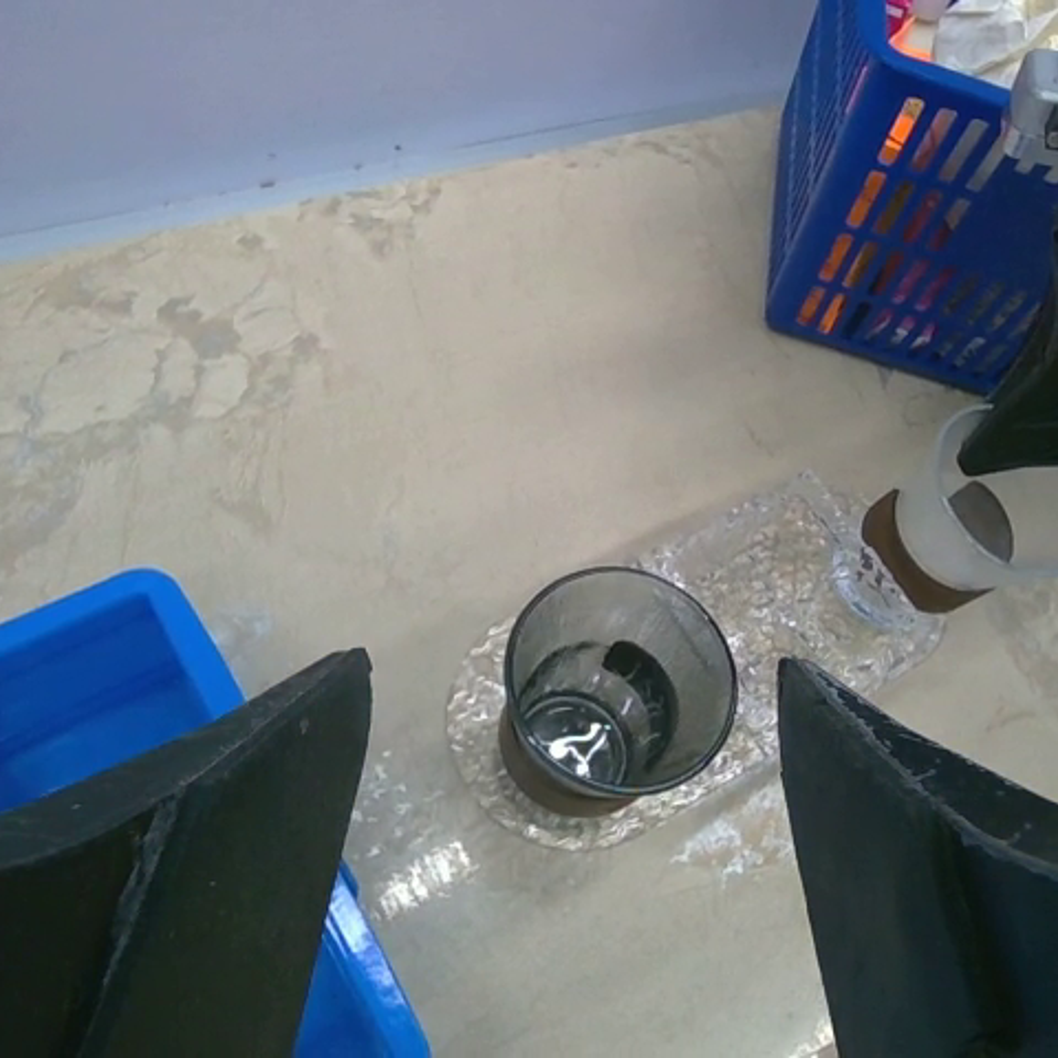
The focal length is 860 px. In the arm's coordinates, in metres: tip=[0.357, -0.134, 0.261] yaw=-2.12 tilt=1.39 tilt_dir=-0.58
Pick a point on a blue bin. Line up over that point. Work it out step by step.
Blue bin: at (47, 699)
Where the gripper would land: (475, 898)
Error right in the image ≈ -0.166 m
Error up in the image ≈ 0.058 m
Image right, in the arm's axes = (cos(yaw), sin(yaw)) = (cos(-2.12), sin(-2.12)) = (-0.522, -0.853)
Image up, in the arm's axes = (-sin(yaw), cos(yaw)) = (0.853, -0.522)
Move = error right * image right + error up * image up = -0.166 * (-0.522, -0.853) + 0.058 * (0.853, -0.522) = (0.136, 0.111) m
New position = tip + move = (0.357, -0.134) + (0.136, 0.111) = (0.493, -0.023) m
Length of the move = sqrt(0.136^2 + 0.111^2) = 0.176 m
Lined up to begin with (within 0.02 m)? 0.176 >= 0.02, so no
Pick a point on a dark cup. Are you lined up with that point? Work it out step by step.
Dark cup: at (620, 671)
Where the gripper would land: (475, 898)
Error right in the image ≈ 0.050 m
Error up in the image ≈ 0.082 m
Image right, in the arm's axes = (cos(yaw), sin(yaw)) = (cos(-2.12), sin(-2.12)) = (-0.522, -0.853)
Image up, in the arm's axes = (-sin(yaw), cos(yaw)) = (0.853, -0.522)
Move = error right * image right + error up * image up = 0.050 * (-0.522, -0.853) + 0.082 * (0.853, -0.522) = (0.044, -0.085) m
New position = tip + move = (0.357, -0.134) + (0.044, -0.085) = (0.401, -0.219) m
Length of the move = sqrt(0.044^2 + (-0.085)^2) = 0.096 m
Lined up (within 0.02 m)? 0.096 >= 0.02, so no
